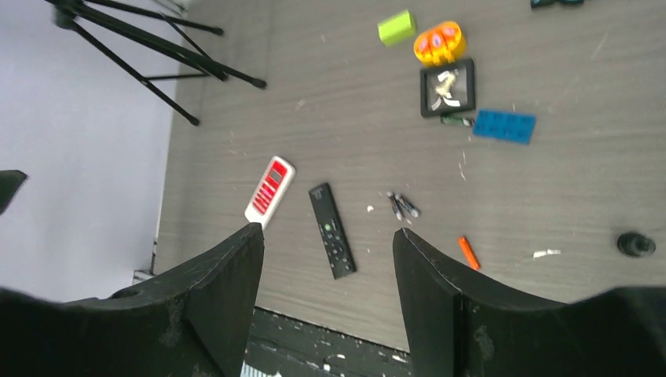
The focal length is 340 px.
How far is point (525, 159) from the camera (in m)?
0.41
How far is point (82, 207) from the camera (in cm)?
76.3
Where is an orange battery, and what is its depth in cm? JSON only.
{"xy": [463, 243], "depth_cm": 43.0}
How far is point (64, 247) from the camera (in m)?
0.74
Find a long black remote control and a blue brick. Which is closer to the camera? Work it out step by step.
Long black remote control: pixel (336, 245), depth ≈ 52.6 cm
Blue brick: pixel (505, 126), depth ≈ 40.5 cm
Depths: 40.5 < 52.6
Closer to the camera: blue brick
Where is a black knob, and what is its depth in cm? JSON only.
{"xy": [637, 247], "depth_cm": 33.1}
